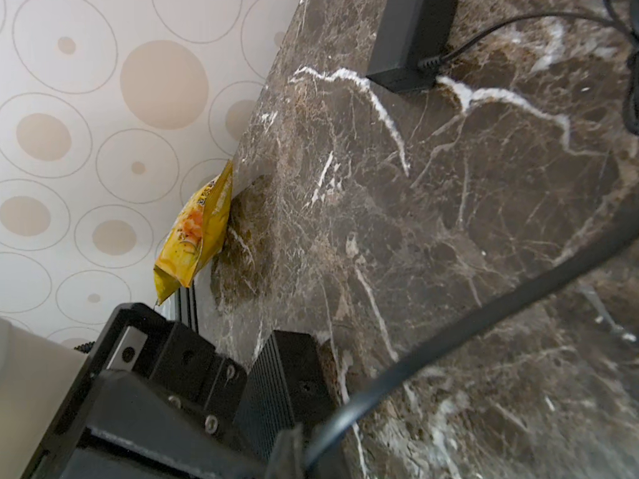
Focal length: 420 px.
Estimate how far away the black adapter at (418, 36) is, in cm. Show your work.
Actual size ≈ 3.9 cm
Edge pixels: (378, 24), (446, 45)
Apparent size = √((446 - 378)² + (45 - 24)²) = 71 px
Depth = focal length · actual size / apparent size = 420 · 3.9 / 71 = 23.1 cm
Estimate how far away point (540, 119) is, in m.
0.169
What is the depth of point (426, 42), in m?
0.219
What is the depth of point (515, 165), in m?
0.173
